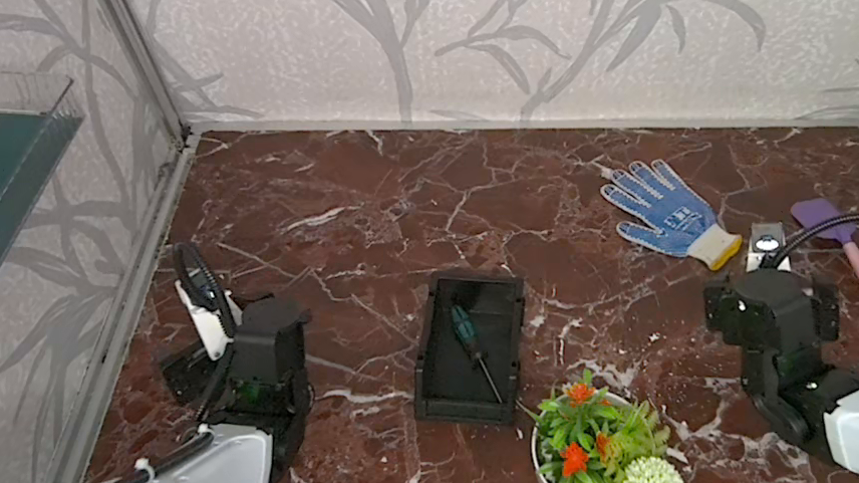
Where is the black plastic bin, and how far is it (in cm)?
(469, 364), 96.0 cm
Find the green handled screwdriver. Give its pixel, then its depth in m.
(460, 319), 0.978 m
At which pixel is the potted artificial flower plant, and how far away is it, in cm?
(603, 454), 70.1 cm
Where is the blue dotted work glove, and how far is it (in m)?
(676, 224), 1.107 m
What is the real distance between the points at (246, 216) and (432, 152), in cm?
30.6
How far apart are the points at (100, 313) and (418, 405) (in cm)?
51.0
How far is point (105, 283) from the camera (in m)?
1.070
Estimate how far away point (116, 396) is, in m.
0.937
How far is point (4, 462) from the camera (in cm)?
85.3
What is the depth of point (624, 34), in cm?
114.7
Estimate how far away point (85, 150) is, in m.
1.030
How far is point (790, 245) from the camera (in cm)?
74.7
